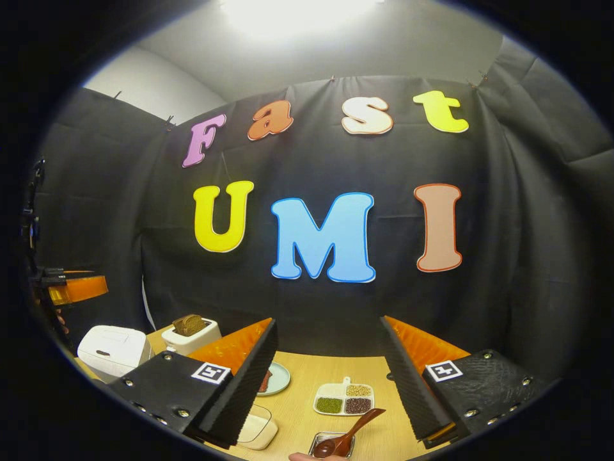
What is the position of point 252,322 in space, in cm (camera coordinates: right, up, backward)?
(-21.7, -40.0, -70.4)

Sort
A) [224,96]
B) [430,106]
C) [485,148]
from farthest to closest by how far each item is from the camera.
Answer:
[224,96] > [430,106] > [485,148]

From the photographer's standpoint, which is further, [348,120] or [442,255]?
[348,120]

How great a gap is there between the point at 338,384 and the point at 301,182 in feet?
2.46

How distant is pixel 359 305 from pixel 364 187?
0.42 m

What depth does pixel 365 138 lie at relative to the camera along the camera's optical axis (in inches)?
24.58

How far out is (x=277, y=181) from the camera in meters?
0.71

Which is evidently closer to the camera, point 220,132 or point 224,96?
point 220,132

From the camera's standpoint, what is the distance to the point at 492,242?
0.45m

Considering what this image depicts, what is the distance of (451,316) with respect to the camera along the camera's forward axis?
50.5 cm

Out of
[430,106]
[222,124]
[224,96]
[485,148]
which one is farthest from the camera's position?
[224,96]

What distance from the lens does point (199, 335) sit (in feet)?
1.64

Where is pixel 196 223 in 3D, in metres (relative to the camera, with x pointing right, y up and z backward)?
(-0.474, 0.038, -0.788)

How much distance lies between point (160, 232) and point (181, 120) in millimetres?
1071

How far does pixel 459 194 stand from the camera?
0.50m

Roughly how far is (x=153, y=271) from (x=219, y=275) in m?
0.52

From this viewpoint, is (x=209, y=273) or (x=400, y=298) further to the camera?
(x=209, y=273)

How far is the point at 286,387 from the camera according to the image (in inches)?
17.37

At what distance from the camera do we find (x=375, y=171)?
60.3cm

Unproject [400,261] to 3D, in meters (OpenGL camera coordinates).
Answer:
(0.276, -0.105, -0.558)

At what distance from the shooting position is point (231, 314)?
2.401 ft

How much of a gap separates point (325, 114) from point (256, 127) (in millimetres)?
304

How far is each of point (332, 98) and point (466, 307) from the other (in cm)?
104.0
